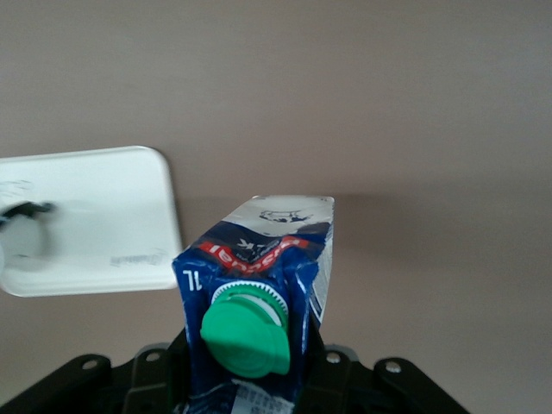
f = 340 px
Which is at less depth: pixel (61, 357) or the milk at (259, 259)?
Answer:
the milk at (259, 259)
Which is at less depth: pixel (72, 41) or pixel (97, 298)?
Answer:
pixel (72, 41)
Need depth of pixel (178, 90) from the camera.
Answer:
453 millimeters
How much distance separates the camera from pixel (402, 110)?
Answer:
443 millimeters
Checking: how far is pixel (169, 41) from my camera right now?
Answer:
437 millimeters
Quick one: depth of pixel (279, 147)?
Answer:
465 millimeters
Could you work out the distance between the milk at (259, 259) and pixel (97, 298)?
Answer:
516 millimeters
